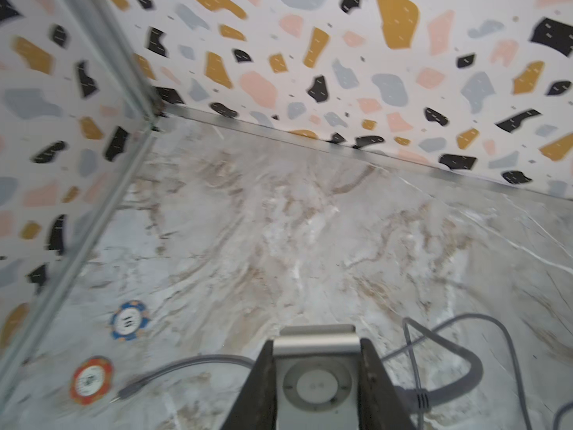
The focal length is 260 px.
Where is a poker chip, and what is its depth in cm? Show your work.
Location: (128, 321)
Endpoints: (110, 324), (147, 316)
Size in the image = √((147 − 110)² + (324 − 316)²) = 38 px
Real size ≈ 4.3 cm
Distance = focal length × real size / size in the image = 260 × 4.3 / 38 = 29.4 cm
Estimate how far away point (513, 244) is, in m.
0.387
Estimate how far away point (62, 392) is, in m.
0.277
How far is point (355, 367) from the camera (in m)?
0.082
